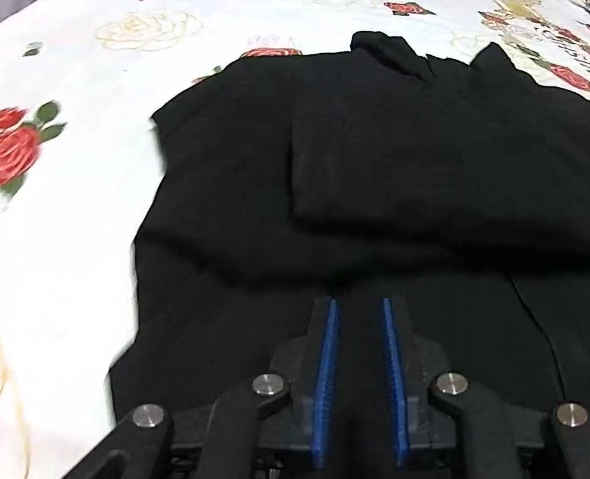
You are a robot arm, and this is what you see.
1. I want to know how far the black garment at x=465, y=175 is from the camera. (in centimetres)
Maybe 22.2 cm.
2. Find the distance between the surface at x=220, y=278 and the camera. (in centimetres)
The surface at x=220, y=278 sits about 21.5 cm away.
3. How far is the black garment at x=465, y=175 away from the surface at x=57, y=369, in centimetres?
They're about 28.1 cm apart.
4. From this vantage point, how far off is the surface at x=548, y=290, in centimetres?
21.4 cm or so.
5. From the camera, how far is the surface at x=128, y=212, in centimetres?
Roughly 28.4 cm from the viewpoint.
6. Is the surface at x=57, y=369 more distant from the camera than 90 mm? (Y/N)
Y.
